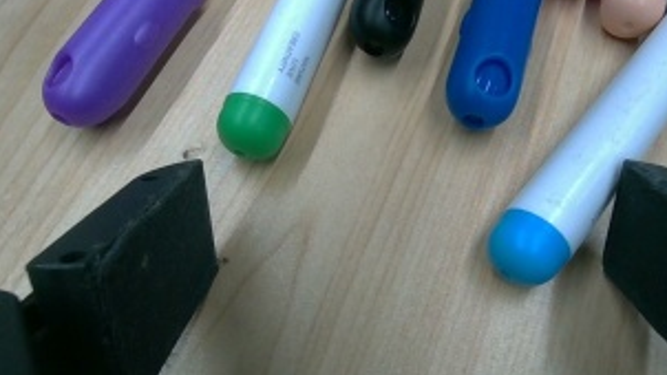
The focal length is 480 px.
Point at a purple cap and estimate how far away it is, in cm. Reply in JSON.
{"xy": [107, 58], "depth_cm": 10.4}
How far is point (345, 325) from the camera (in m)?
0.095
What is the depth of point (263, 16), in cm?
12.7
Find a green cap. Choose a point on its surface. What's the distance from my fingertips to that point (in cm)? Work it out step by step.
Where the fingertips would meet: pixel (418, 209), depth ≈ 11.2 cm
Green cap: pixel (252, 124), depth ≈ 9.9 cm
Ahead = object depth − fingertip depth = 9.9 − 11.2 = -1.3 cm
Right of the fingertips ≈ -3.5 cm
Down from the fingertips ≈ -1.8 cm
Distance = √(ahead² + right² + down²) = √((-1.3)² + (-3.5)² + (-1.8)²) = 4.1 cm
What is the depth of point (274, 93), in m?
0.101
